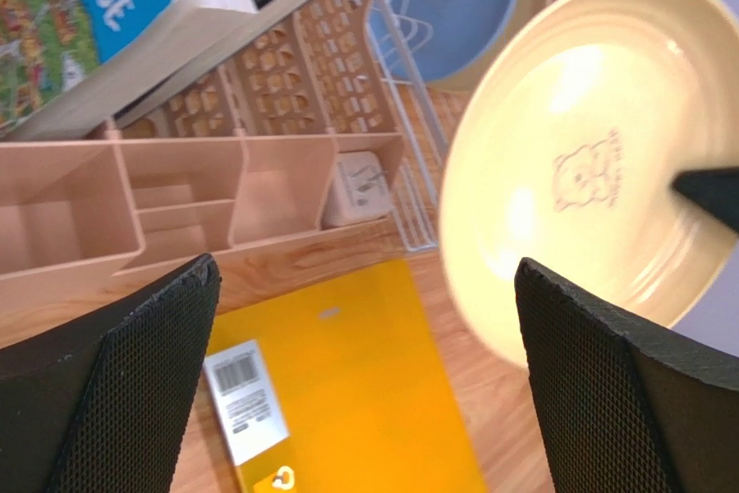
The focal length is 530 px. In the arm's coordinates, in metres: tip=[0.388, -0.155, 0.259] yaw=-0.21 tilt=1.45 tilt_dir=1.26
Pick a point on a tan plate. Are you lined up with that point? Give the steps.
Tan plate: pixel (617, 101)
Spot straight below the gripper: (103, 393)
Gap right in the picture ≈ 0.144 m
Gap up in the picture ≈ 0.126 m
Picture right, in the arm's axes = (cos(yaw), sin(yaw)) = (cos(-0.21), sin(-0.21)) = (0.978, -0.208)
Picture up, in the arm's axes = (-sin(yaw), cos(yaw)) = (0.208, 0.978)
Move = gap right × picture right + gap up × picture up = 0.144 × (0.978, -0.208) + 0.126 × (0.208, 0.978) = (0.167, 0.093) m
Target = tip + move = (0.388, -0.155) + (0.167, 0.093) = (0.555, -0.062) m
Distance to move = √(0.167² + 0.093²) = 0.191 m
Lined up (within 0.02 m)? 0.191 ≥ 0.02, so no
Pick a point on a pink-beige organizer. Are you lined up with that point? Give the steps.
Pink-beige organizer: pixel (51, 220)
Spot straight below the gripper: (103, 393)
Gap right in the picture ≈ -0.054 m
Gap up in the picture ≈ 0.096 m
Picture right, in the arm's axes = (cos(yaw), sin(yaw)) = (cos(-0.21), sin(-0.21)) = (0.978, -0.208)
Picture up, in the arm's axes = (-sin(yaw), cos(yaw)) = (0.208, 0.978)
Move = gap right × picture right + gap up × picture up = -0.054 × (0.978, -0.208) + 0.096 × (0.208, 0.978) = (-0.033, 0.105) m
Target = tip + move = (0.388, -0.155) + (-0.033, 0.105) = (0.355, -0.050) m
Distance to move = √((-0.033)² + 0.105²) = 0.110 m
Lined up (within 0.02 m)? 0.110 ≥ 0.02, so no
